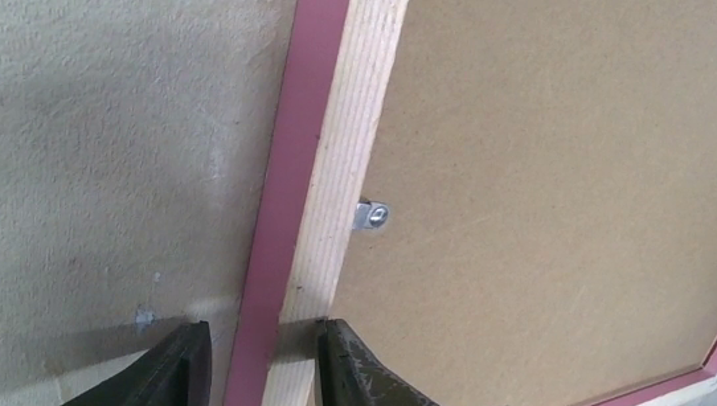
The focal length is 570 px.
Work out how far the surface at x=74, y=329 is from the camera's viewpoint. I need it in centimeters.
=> 12.7
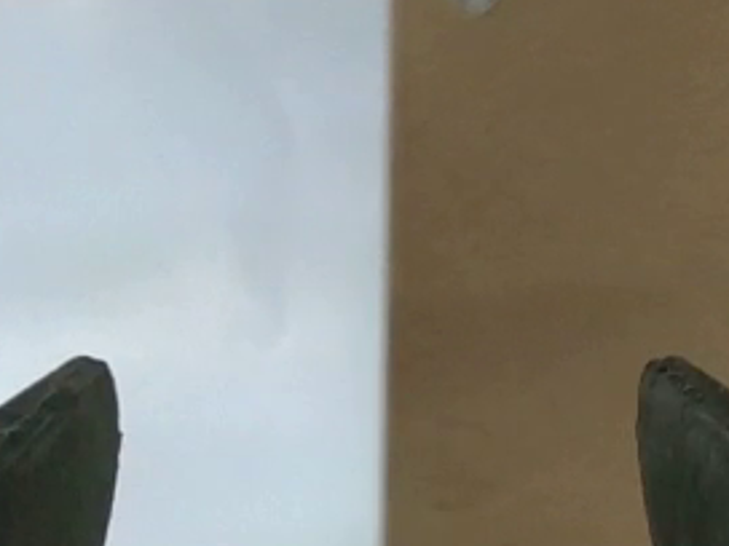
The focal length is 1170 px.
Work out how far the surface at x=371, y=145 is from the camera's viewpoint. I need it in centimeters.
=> 37.5
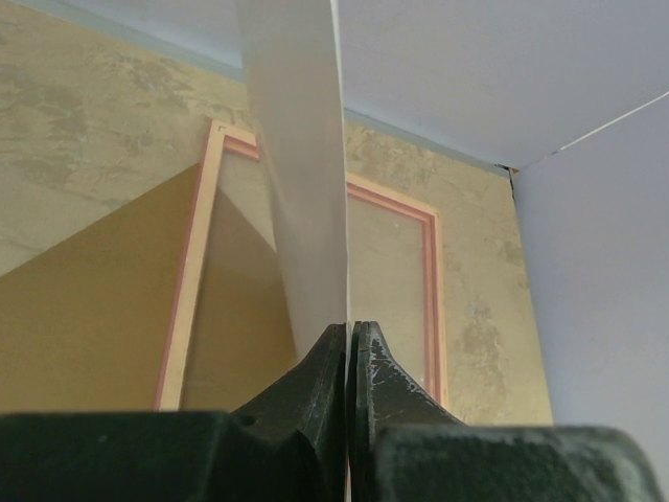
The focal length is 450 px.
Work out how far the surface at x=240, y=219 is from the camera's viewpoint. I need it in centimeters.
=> 49.1
